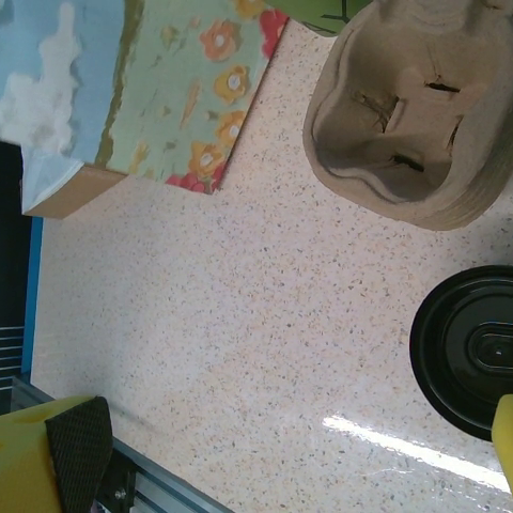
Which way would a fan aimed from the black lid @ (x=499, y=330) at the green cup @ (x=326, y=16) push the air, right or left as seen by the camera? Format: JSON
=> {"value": "left"}
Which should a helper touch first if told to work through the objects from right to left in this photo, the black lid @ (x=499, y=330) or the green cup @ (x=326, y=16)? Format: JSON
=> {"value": "the black lid"}
